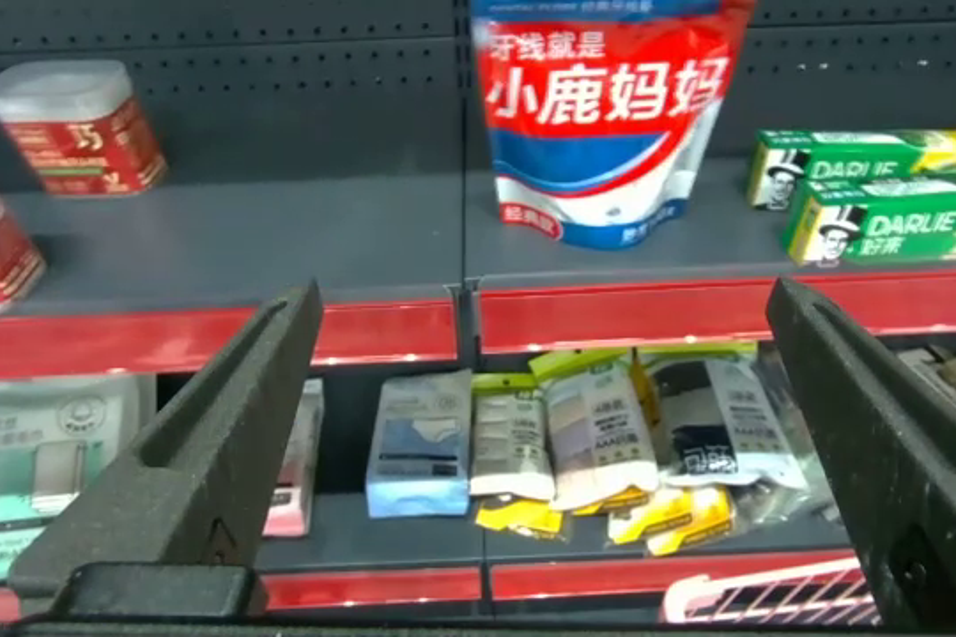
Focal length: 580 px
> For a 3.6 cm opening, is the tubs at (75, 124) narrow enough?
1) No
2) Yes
1
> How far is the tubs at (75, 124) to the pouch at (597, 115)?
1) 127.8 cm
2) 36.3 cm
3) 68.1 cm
2
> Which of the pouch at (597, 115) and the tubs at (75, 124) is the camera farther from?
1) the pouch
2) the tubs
2
